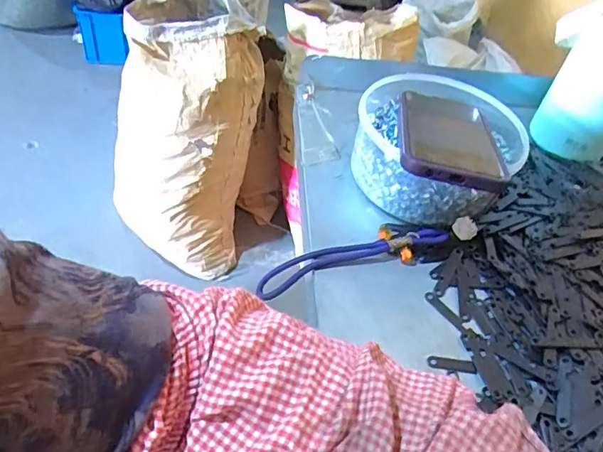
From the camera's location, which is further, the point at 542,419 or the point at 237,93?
the point at 237,93

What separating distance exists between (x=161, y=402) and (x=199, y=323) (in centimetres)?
4.5

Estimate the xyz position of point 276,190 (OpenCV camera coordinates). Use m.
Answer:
(-0.078, -0.111, 1.602)

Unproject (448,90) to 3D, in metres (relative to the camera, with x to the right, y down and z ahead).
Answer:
(0.143, -0.132, 0.505)

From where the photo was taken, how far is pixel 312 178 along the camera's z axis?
0.480 metres

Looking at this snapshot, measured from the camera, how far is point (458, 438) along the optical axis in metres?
0.241

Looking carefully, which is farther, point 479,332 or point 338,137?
point 338,137

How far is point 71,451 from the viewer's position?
22.5 centimetres

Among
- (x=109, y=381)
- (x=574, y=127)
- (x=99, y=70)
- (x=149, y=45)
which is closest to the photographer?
(x=109, y=381)

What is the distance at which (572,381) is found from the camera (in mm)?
353

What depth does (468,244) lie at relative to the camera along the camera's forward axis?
0.436 m

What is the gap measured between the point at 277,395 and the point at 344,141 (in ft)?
1.087

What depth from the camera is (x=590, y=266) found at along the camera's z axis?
1.398ft

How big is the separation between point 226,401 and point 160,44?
1.002 m

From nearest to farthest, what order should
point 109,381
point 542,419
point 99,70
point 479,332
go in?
point 109,381
point 542,419
point 479,332
point 99,70

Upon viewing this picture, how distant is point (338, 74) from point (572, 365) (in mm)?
376

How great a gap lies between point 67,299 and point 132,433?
0.227ft

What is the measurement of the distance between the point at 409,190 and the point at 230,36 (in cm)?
85.1

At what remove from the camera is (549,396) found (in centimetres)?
34.8

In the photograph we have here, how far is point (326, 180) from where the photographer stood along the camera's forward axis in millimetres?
484

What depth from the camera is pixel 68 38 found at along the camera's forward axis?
217.3 cm

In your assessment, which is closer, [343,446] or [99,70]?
[343,446]

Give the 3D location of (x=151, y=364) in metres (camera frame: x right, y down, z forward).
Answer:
(-0.071, 0.066, 0.245)
